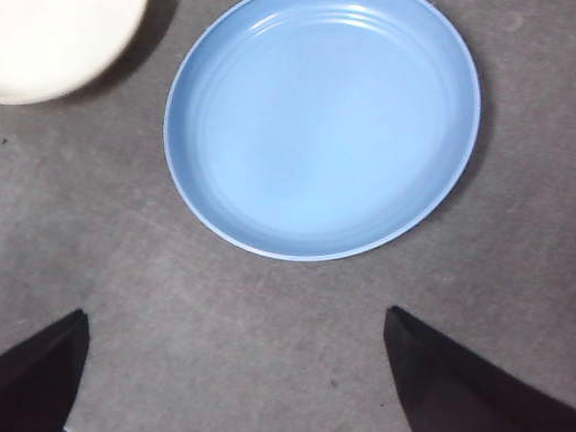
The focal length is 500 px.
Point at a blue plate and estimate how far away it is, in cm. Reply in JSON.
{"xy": [323, 107], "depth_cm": 34.2}
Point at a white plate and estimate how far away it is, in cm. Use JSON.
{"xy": [18, 20], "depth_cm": 42.8}
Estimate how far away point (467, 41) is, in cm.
33.6
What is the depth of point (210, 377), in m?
0.315
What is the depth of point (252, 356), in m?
0.312
